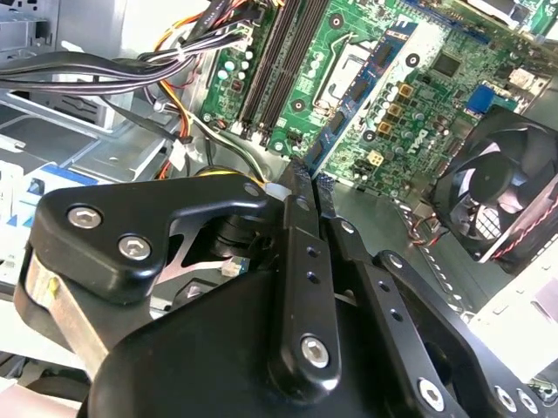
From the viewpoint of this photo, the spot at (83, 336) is 6.7 centimetres away.
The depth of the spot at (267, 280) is 8.5 centimetres.
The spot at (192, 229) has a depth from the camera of 9.6 centimetres.
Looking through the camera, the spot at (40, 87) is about 20.4 centimetres away.
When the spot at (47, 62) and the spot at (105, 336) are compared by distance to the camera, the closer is the spot at (105, 336).
